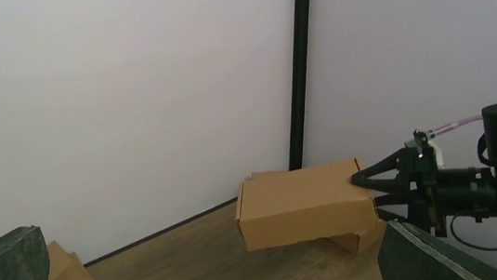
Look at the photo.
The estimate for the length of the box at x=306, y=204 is 0.177 m.
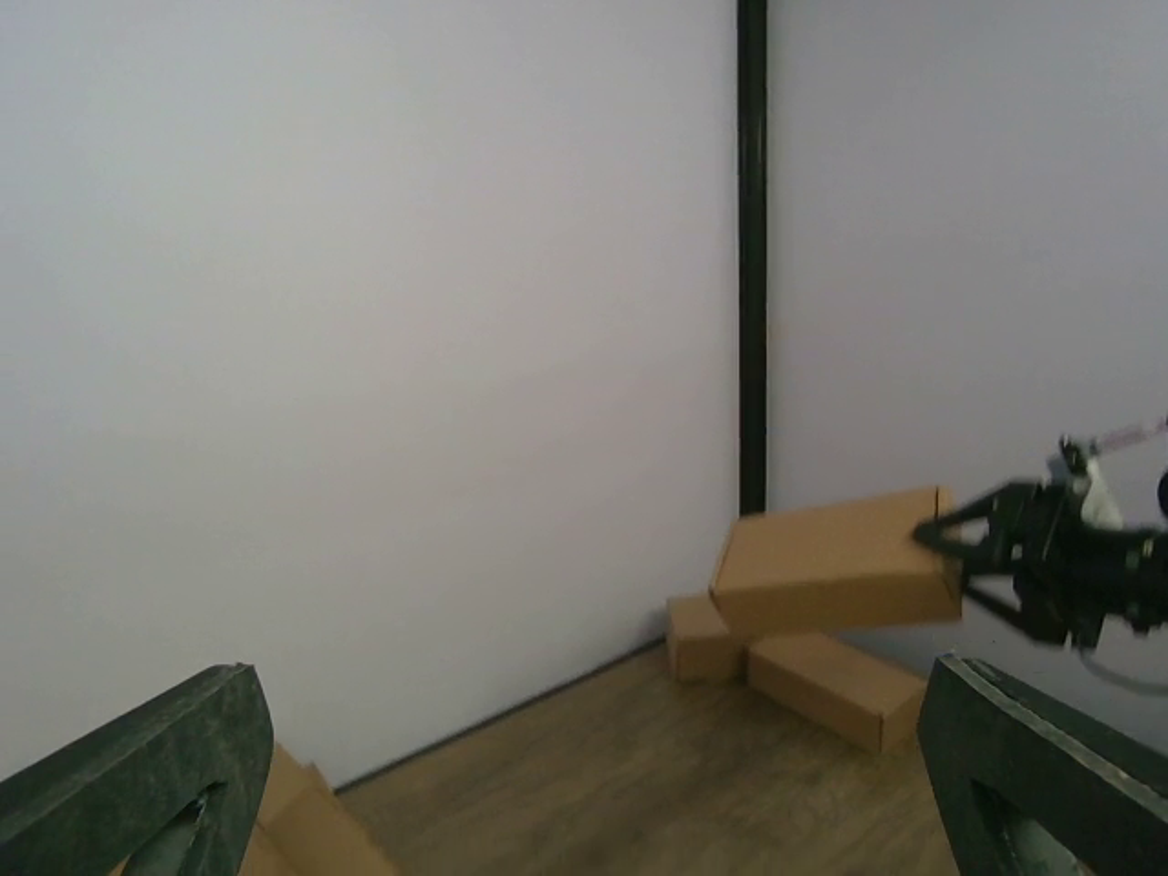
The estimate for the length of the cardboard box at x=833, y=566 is 0.171 m.
